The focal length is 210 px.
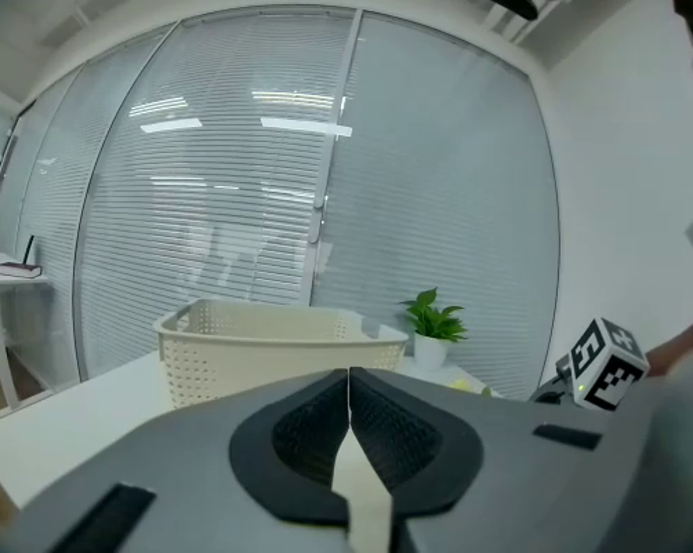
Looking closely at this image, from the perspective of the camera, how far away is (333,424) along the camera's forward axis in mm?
91

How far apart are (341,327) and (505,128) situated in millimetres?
1128

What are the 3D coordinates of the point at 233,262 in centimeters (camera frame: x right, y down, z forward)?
(-34.5, -4.2, 59.4)

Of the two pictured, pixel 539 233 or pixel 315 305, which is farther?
pixel 539 233

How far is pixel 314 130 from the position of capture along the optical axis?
24.19 inches

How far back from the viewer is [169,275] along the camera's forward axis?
573 mm

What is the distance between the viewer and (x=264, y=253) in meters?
0.602

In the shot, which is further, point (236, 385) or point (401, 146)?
point (401, 146)

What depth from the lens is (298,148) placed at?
2.002 ft

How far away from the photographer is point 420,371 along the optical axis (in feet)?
1.714

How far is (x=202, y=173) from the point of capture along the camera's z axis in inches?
22.83

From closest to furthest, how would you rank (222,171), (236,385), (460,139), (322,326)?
1. (236,385)
2. (322,326)
3. (222,171)
4. (460,139)

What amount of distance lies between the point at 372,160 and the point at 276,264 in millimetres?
458

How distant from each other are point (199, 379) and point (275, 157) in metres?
0.650

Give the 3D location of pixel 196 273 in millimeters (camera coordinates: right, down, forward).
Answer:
(-477, -8, 583)

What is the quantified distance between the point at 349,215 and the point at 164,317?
53.8 cm

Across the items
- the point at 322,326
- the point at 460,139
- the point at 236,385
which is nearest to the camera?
the point at 236,385

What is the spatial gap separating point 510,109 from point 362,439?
138.3cm

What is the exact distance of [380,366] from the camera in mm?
300

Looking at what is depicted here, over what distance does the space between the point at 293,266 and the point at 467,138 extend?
0.835 meters

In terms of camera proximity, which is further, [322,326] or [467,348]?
[467,348]

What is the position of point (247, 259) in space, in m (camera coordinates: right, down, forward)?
(-0.300, -0.050, 0.598)

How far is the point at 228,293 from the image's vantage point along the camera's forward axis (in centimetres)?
59.3
